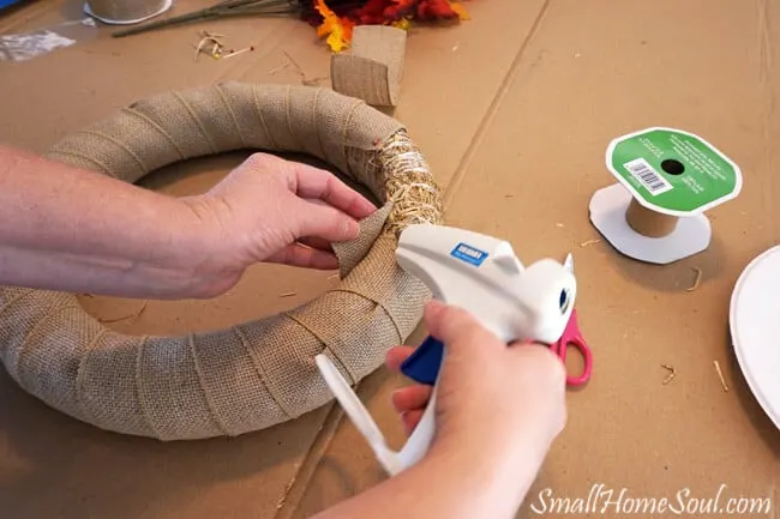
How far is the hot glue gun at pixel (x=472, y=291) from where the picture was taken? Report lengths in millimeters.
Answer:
522
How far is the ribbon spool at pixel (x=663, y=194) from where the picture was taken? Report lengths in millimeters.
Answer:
672
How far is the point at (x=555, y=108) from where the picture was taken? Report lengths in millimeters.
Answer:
855
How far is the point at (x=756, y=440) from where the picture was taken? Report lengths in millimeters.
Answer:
628
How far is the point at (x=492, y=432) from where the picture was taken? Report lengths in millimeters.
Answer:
470
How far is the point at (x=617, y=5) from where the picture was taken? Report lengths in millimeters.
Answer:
980
